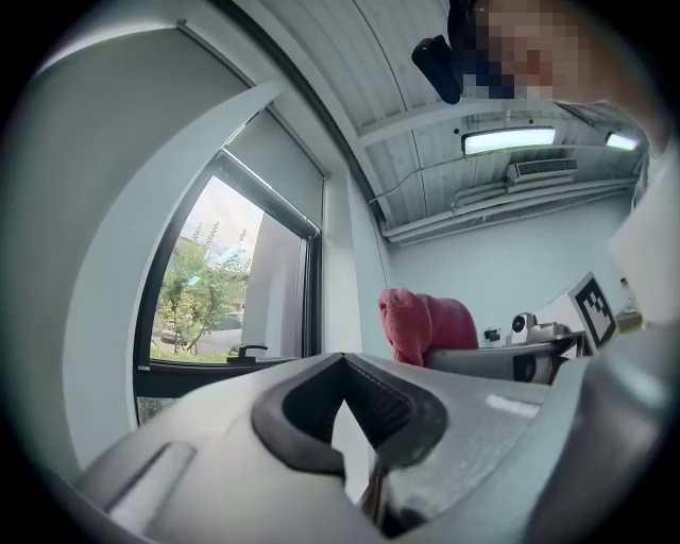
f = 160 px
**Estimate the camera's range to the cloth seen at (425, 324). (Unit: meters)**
0.102 m

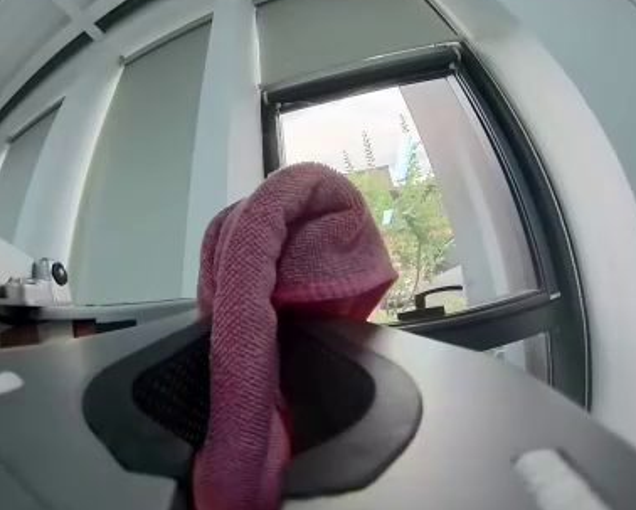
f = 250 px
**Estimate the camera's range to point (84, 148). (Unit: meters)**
0.780 m

